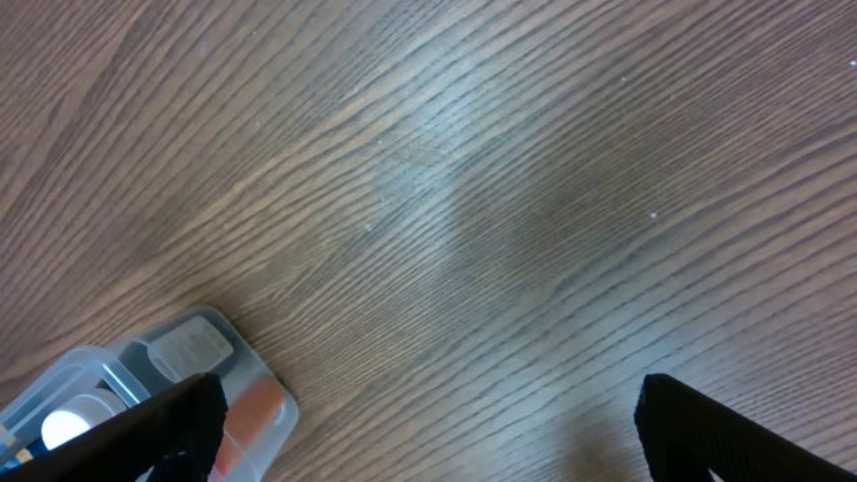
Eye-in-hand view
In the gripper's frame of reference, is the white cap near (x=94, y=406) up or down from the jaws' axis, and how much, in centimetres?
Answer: It's 9.3 centimetres down in the gripper's frame.
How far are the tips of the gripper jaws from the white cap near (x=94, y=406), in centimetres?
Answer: About 20.8 centimetres straight-line.
